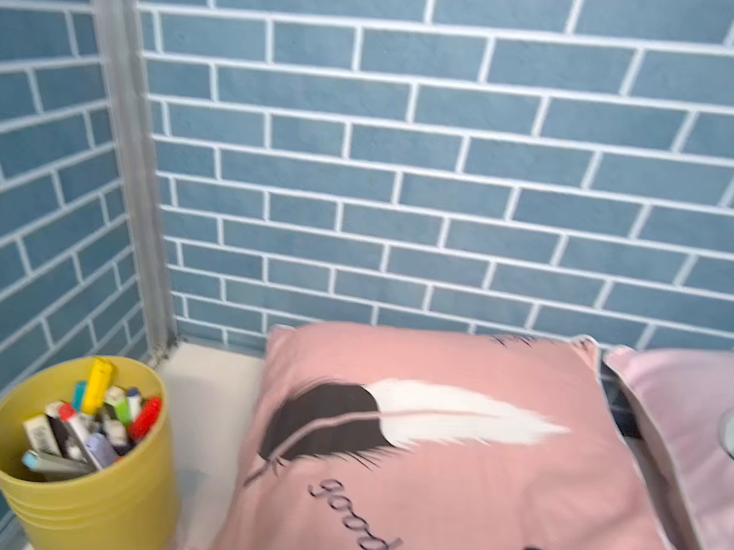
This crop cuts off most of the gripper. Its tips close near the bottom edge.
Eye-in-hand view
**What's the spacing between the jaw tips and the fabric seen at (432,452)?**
approx. 270mm

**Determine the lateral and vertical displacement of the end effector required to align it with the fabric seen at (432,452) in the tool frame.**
right: 98mm, down: 168mm

